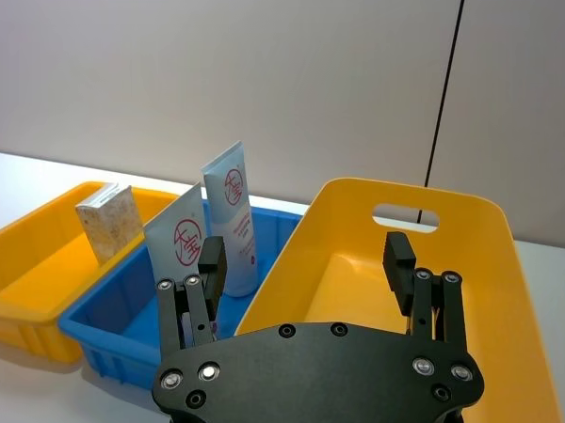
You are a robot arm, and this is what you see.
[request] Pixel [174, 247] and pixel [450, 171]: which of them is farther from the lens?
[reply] pixel [450, 171]
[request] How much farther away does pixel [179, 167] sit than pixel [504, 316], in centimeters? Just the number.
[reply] 38.4
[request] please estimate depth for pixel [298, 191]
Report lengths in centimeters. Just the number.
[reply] 60.8
